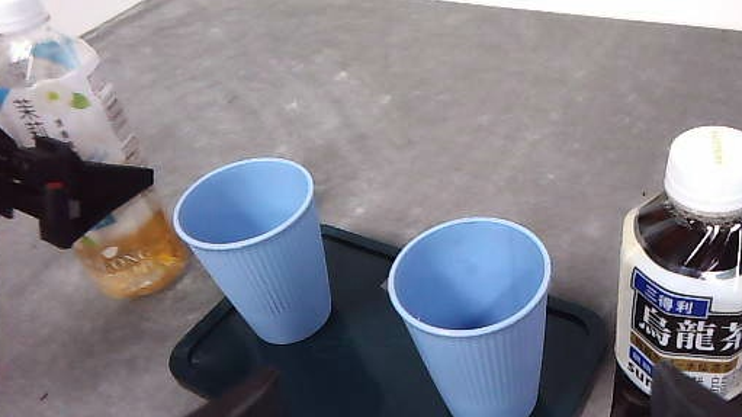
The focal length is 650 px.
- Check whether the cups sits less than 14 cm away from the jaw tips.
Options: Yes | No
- No
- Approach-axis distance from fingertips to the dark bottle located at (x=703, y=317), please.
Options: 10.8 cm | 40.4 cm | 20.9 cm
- 10.8 cm
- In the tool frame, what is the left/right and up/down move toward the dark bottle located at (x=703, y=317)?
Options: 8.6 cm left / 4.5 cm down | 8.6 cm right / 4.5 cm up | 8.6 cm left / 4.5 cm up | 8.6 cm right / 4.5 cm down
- 8.6 cm right / 4.5 cm down
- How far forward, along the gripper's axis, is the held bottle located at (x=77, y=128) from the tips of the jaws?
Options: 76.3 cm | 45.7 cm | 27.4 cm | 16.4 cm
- 27.4 cm
